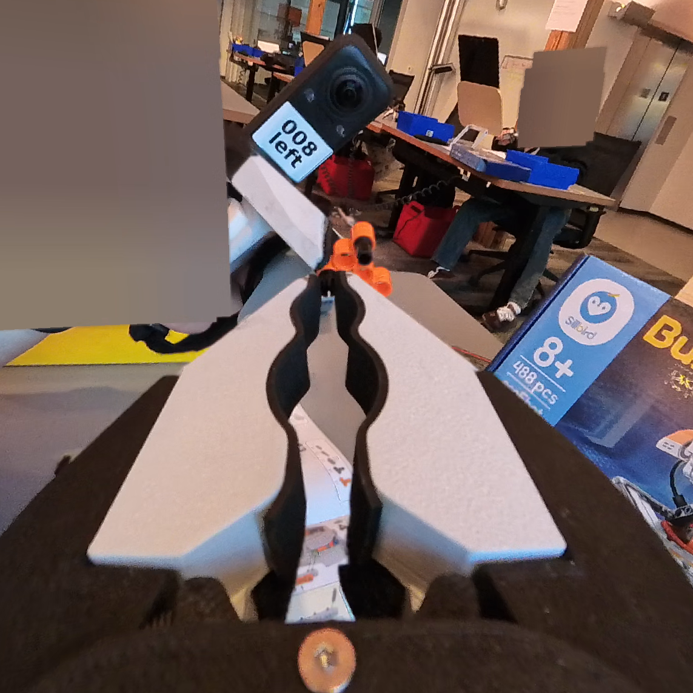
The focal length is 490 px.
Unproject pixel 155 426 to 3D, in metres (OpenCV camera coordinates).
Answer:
(-0.033, 0.013, 0.084)

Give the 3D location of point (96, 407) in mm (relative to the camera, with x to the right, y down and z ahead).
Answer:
(-214, 51, 417)

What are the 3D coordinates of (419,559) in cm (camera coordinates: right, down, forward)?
(1.0, 2.9, 7.0)

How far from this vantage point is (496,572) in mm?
65

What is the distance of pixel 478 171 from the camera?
2154 millimetres

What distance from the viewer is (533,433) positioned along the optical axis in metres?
0.084

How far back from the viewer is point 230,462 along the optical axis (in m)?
0.078

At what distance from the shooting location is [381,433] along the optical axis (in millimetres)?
83

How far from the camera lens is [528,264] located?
2.552 meters

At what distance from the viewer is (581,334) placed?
322 millimetres

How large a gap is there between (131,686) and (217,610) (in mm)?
11

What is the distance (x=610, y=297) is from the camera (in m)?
0.316

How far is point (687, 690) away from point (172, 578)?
59 mm

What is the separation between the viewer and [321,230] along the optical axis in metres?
0.165
